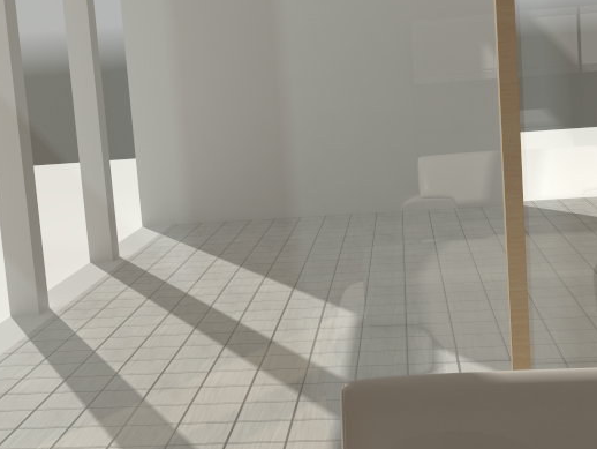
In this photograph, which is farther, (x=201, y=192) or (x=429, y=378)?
(x=201, y=192)

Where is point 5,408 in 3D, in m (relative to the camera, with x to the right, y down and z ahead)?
(-0.90, 0.56, 3.13)

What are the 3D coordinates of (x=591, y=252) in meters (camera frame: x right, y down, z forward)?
(0.81, 0.08, 2.86)

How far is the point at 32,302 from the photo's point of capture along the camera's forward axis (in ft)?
10.1

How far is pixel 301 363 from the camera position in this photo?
9.89 ft

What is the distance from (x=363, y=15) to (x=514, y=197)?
655 millimetres

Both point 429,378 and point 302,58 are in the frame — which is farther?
point 302,58

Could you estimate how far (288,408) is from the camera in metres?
3.04

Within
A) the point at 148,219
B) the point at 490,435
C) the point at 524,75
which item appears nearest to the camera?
the point at 490,435

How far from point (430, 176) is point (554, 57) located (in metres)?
0.46

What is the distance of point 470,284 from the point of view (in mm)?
2930

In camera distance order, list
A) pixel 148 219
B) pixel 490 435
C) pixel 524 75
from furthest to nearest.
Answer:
pixel 148 219 > pixel 524 75 > pixel 490 435

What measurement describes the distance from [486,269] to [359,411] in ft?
2.99

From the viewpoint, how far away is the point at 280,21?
112 inches

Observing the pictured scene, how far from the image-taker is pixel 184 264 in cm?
300

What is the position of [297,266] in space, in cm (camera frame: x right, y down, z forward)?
(0, 12, 297)

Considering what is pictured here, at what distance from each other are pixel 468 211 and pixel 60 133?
120cm

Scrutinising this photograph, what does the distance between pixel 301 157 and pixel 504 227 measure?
1.98ft

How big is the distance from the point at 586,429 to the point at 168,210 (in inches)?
54.7

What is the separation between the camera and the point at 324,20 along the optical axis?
112 inches

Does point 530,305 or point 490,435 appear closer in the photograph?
point 490,435

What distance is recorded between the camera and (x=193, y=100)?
2918mm

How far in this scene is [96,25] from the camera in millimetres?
2908
